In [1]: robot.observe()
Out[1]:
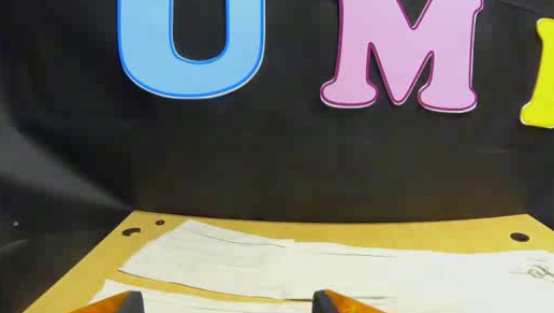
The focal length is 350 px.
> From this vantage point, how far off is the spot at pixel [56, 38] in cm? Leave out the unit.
58.2
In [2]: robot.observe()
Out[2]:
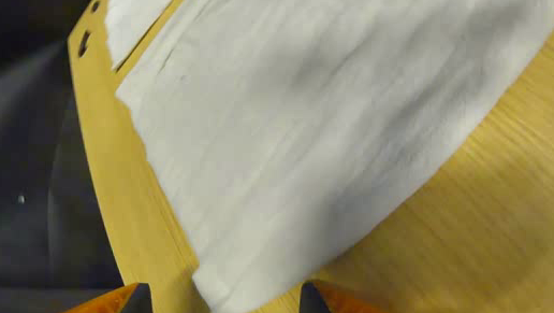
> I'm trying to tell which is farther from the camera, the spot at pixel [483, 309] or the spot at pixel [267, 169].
spot at pixel [267, 169]
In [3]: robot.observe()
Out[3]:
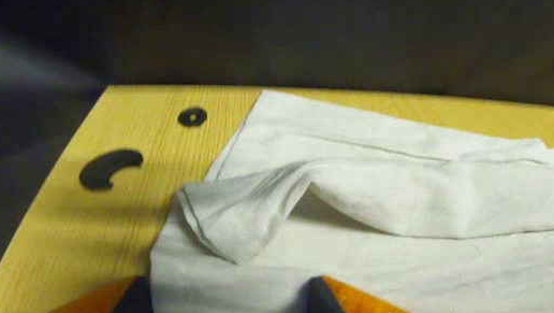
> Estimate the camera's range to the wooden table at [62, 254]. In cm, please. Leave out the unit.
17.1
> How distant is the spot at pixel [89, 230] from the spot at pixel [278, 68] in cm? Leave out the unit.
20.2
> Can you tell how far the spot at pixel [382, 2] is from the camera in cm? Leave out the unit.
22.3
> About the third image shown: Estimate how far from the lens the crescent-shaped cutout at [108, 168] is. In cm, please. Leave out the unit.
22.1
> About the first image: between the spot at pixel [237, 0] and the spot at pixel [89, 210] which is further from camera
spot at pixel [89, 210]
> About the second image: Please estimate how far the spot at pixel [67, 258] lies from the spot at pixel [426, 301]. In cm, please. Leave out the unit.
51.8
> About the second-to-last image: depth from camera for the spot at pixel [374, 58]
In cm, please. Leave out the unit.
15.8
